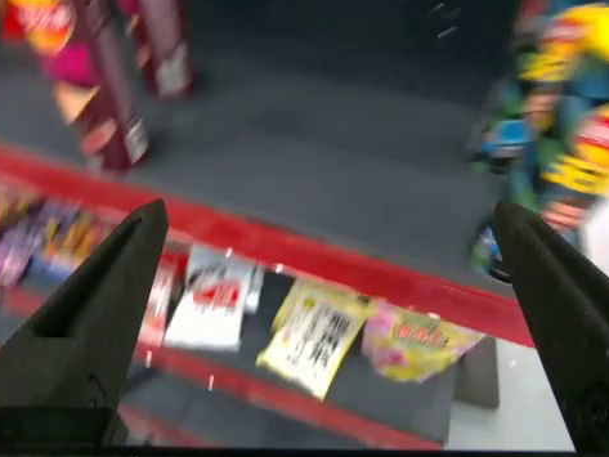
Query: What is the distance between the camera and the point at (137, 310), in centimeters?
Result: About 10.3 cm.
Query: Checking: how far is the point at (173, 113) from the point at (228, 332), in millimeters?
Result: My estimate is 427 mm.
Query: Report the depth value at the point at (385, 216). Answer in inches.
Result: Depth: 16.7 in.
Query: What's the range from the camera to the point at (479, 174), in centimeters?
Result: The point at (479, 174) sits about 47.5 cm away.
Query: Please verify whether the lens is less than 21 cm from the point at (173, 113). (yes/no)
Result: No.
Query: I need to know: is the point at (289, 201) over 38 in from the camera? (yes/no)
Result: No.
